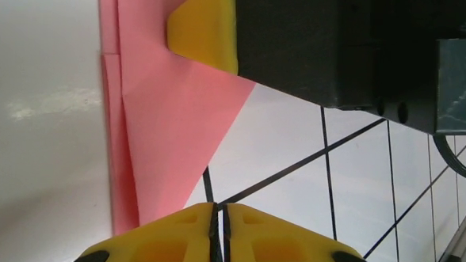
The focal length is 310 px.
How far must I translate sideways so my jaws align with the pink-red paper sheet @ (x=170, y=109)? Should be 2.1 cm to the left.
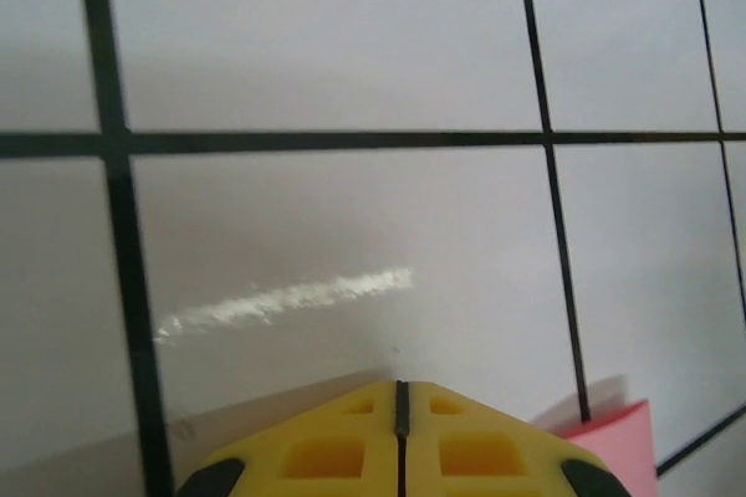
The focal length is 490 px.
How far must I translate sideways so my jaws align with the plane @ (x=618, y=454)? Should be 5.6 cm to the right.
